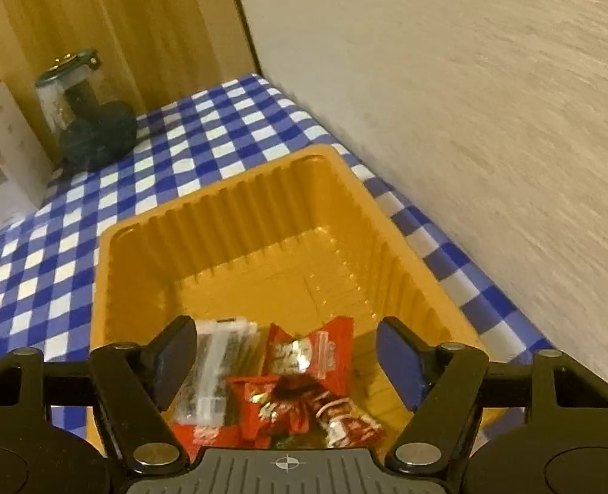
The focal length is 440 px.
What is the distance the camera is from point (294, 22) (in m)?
0.466

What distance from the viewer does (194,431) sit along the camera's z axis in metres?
0.248

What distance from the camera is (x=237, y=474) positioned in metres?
0.056

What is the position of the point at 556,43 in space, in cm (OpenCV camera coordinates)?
(11.4, -8.8, 16.0)

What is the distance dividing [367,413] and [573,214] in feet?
0.539

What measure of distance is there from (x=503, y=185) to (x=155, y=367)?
0.759ft

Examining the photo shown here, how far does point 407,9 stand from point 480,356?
0.245 metres

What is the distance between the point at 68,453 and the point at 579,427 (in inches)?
3.15

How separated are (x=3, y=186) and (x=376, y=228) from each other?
1.744 ft

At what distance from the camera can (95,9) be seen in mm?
559

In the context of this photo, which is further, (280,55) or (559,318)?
(280,55)

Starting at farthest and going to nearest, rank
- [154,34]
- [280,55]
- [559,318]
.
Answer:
[154,34], [280,55], [559,318]

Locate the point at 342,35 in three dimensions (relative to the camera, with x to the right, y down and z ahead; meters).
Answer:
(0.036, -0.188, 0.367)

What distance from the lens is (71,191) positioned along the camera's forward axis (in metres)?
0.577

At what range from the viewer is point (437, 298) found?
0.758 feet

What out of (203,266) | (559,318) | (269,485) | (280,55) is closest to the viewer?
(269,485)

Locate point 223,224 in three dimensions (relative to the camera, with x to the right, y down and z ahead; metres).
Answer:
(-0.068, -0.019, 0.375)

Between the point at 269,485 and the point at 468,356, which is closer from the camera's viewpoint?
the point at 269,485

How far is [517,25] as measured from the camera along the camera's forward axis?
178 mm

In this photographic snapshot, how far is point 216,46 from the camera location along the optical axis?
0.674 m

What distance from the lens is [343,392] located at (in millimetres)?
255

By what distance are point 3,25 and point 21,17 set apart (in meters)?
0.032
